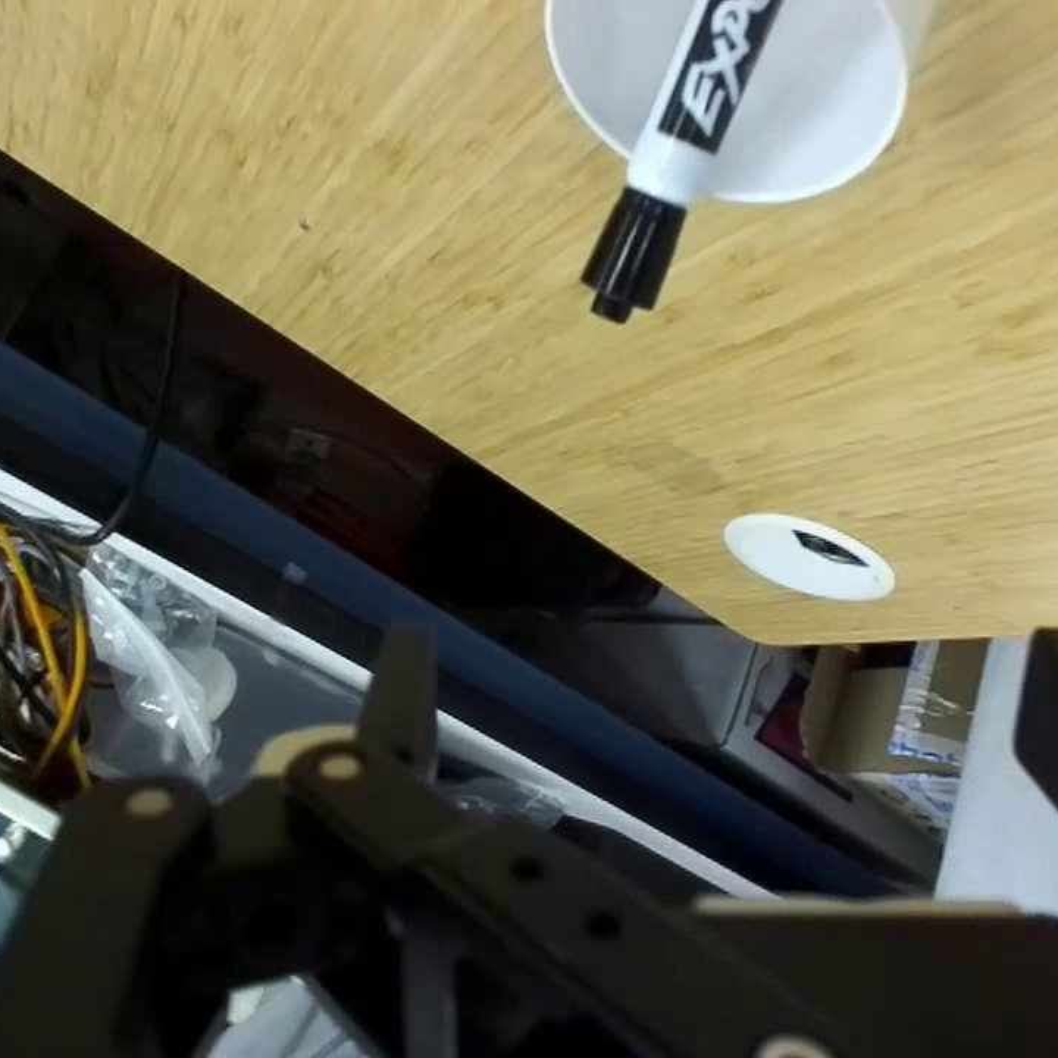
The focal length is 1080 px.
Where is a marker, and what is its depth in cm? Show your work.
Position in the image: (632, 269)
Edges: (639, 137), (710, 166)
Apparent size = sqrt((710 - 639)^2 + (166 - 137)^2) = 77 px
True size: about 1.6 cm
Depth = focal length * true size / apparent size = 1080 * 1.6 / 77 = 22.4 cm
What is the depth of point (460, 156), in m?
0.403
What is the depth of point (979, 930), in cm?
9.4
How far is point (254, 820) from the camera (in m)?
0.114
